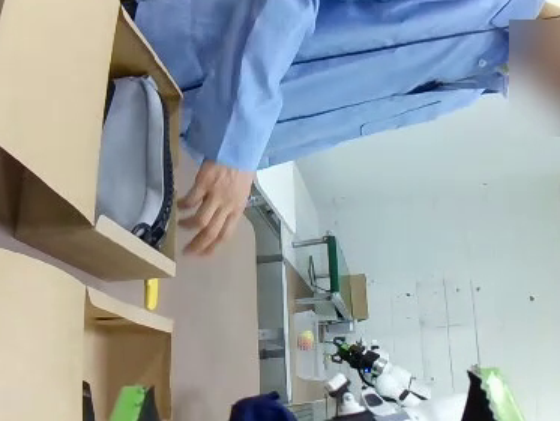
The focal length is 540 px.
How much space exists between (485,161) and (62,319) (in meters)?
3.764

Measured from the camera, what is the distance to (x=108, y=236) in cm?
45.7

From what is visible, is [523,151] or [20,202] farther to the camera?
[523,151]

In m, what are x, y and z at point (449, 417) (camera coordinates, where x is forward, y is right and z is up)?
(0.732, 0.249, -0.300)

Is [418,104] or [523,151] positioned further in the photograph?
[523,151]

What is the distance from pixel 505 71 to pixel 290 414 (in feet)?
2.104

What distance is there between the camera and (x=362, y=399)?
76.6 cm

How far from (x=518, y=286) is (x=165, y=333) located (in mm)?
3549

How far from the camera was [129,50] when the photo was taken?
58.1 centimetres

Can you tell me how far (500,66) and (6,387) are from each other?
0.831 metres

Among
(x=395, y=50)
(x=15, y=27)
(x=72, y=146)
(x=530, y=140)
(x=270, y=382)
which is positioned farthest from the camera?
(x=530, y=140)

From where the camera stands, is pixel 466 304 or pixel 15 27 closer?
pixel 15 27

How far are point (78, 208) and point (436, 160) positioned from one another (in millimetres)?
3616

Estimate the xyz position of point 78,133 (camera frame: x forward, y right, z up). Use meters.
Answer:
(0.407, -0.158, 0.062)

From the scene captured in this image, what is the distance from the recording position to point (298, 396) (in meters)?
2.136

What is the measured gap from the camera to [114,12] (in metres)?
0.493

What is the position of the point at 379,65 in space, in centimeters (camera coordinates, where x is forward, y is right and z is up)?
(79.3, 14.8, 21.9)

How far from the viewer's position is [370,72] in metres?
0.800

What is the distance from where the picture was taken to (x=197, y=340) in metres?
0.863

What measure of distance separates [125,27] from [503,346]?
3541mm

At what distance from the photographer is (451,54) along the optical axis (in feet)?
2.597

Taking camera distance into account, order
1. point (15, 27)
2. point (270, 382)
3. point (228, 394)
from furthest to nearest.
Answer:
point (270, 382) → point (228, 394) → point (15, 27)

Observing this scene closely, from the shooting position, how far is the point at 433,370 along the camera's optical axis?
11.489 ft
